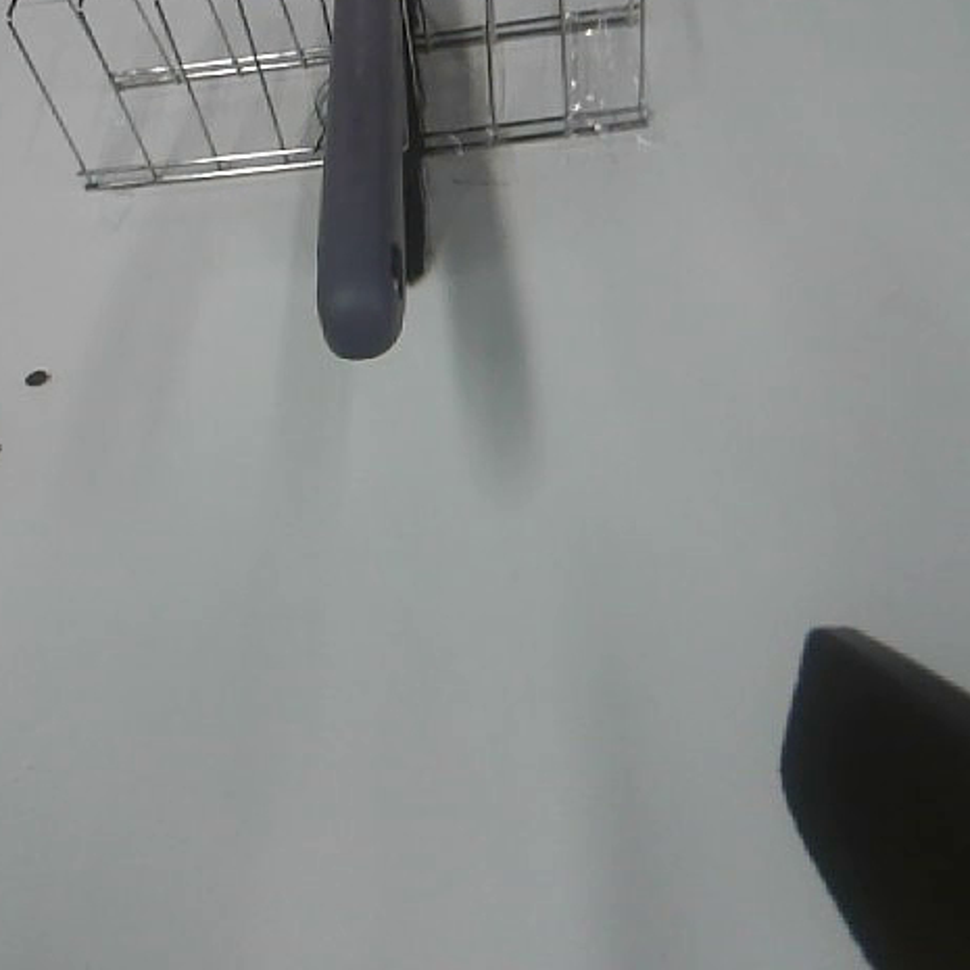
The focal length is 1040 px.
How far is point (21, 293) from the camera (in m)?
0.537
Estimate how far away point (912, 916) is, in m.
0.098
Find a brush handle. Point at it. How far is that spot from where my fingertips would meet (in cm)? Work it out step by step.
Where the fingertips would meet: pixel (371, 704), depth: about 12.0 cm
Brush handle: pixel (361, 228), depth: about 33.9 cm
Ahead = object depth - fingertip depth = 33.9 - 12.0 = 21.9 cm
Right of the fingertips: about -0.3 cm
Down from the fingertips: about -9.8 cm
Straight-line distance = sqrt(ahead^2 + right^2 + down^2) = sqrt(21.9^2 + (-0.3)^2 + (-9.8)^2) = 24.0 cm
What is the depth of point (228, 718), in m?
0.406
